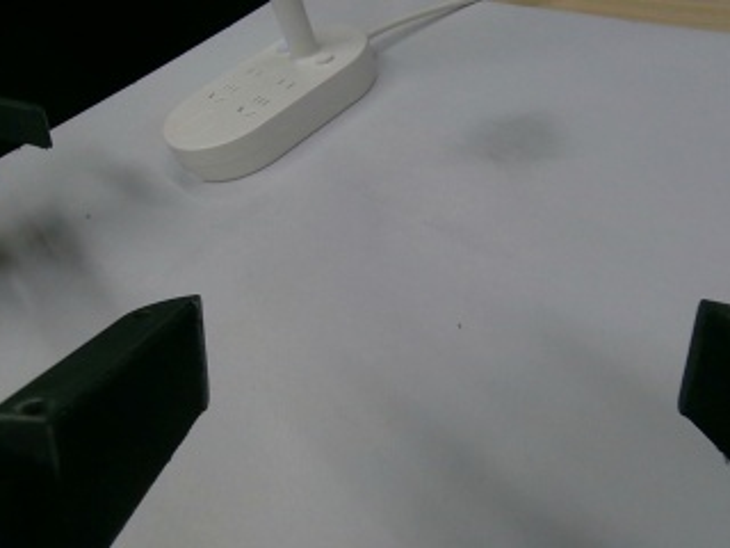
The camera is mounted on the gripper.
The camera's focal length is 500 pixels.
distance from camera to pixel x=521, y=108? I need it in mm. 327 mm
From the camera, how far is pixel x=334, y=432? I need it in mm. 216 mm
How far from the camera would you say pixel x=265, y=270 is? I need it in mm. 293 mm
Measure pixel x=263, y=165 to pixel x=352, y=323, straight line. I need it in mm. 164 mm
